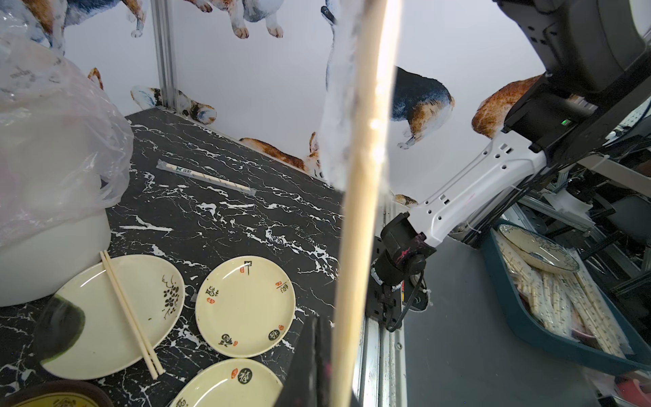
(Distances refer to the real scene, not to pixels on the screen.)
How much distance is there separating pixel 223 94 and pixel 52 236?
0.565m

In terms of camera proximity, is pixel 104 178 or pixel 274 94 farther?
pixel 274 94

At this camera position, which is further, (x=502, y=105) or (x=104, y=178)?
(x=502, y=105)

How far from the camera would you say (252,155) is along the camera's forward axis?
665 mm

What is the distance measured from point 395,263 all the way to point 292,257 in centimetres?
19.7

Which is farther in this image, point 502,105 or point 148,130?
point 148,130

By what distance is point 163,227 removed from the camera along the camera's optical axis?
0.418 m

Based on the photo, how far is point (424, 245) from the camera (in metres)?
0.375

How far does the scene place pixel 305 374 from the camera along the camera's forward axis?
0.066 metres

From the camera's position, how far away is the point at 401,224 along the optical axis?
1.353 ft

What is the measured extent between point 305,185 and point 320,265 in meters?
0.242

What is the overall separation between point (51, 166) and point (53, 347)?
0.198 m

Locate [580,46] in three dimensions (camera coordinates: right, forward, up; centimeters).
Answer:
(19.8, 17.1, 10.7)

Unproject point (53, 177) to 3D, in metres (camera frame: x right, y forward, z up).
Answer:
(-0.259, 0.221, 0.020)

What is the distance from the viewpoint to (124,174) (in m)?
0.302

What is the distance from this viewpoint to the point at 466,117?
557 mm

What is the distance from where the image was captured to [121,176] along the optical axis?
30.0cm

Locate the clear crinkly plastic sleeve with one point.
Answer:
(335, 105)
